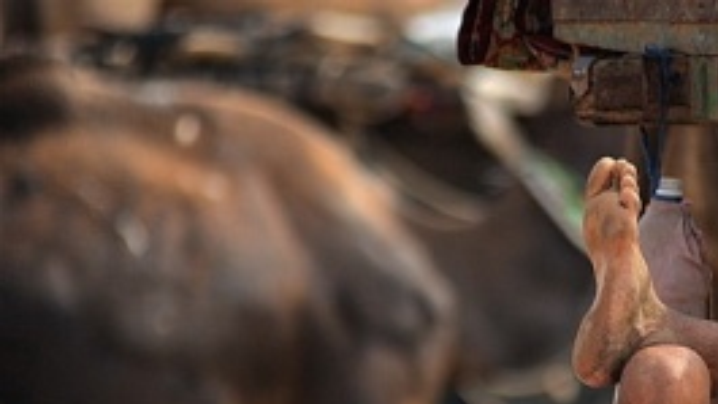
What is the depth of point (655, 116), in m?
11.742
